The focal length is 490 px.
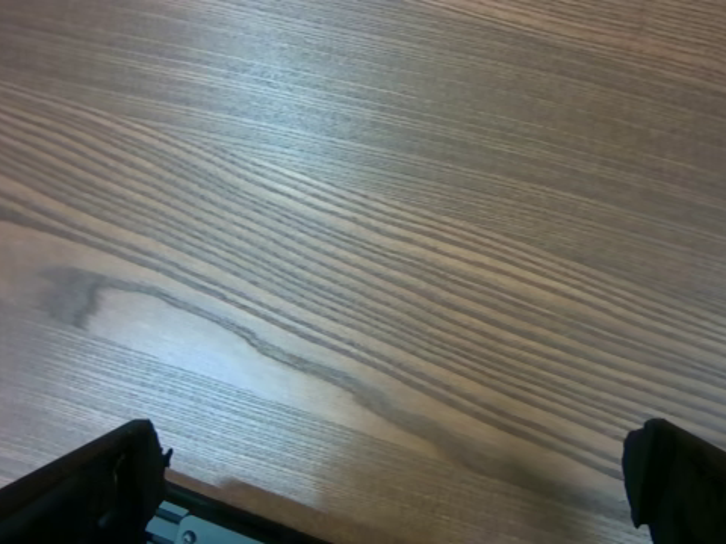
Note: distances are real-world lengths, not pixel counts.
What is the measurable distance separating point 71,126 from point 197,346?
0.570 ft

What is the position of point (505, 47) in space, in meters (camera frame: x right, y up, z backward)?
(0.087, 0.136, -0.289)

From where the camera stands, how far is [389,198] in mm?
310

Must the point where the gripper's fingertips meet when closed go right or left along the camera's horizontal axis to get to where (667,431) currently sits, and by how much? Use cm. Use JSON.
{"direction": "right", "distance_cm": 4.8}

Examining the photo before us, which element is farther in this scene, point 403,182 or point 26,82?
point 26,82

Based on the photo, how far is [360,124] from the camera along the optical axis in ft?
1.02

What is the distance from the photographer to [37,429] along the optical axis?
37.3 centimetres

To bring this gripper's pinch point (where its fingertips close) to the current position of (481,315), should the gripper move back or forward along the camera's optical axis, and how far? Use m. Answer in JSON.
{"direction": "forward", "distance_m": 0.208}

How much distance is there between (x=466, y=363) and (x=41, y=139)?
327mm

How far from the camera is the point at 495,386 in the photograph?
0.999ft

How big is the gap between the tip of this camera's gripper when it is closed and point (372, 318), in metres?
0.22

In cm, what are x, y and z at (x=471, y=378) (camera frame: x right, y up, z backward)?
(6.9, -6.8, -30.7)

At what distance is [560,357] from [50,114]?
14.85 inches

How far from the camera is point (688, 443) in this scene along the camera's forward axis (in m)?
0.08

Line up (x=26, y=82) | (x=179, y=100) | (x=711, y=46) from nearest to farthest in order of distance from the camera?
(x=711, y=46), (x=179, y=100), (x=26, y=82)

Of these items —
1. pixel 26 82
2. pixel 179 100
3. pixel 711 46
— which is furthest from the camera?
pixel 26 82

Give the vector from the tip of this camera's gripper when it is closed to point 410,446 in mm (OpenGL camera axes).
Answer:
(25, -80, -223)

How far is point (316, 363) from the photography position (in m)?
0.33

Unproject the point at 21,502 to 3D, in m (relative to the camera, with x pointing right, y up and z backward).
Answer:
(-0.044, -0.030, -0.067)

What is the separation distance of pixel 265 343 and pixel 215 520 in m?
0.12

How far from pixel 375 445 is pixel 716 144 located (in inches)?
10.96

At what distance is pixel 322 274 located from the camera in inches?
12.67

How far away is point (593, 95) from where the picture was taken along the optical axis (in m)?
0.28

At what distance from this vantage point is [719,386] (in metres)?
0.28

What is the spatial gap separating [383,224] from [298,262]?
6.1 centimetres

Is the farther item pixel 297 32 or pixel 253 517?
pixel 253 517

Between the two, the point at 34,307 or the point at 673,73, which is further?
the point at 34,307
